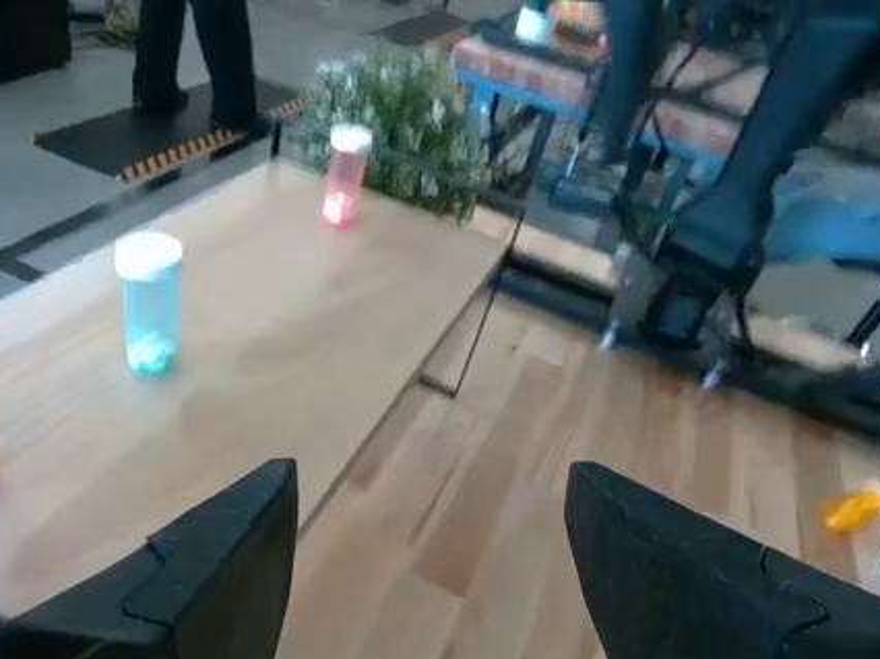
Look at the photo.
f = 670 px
Suppose the image were accidentally flipped horizontally. Would the salmon-red bottle at (341, 174) then show up to the right or left of the pale green bottle at (149, 304)?
left
In a Ken Burns effect going from the pale green bottle at (149, 304) to the salmon-red bottle at (341, 174), does the view drift left or right?
right
Scanning the photo from top to bottom, which of the pale green bottle at (149, 304) or the salmon-red bottle at (341, 174) would you reach last?
the pale green bottle
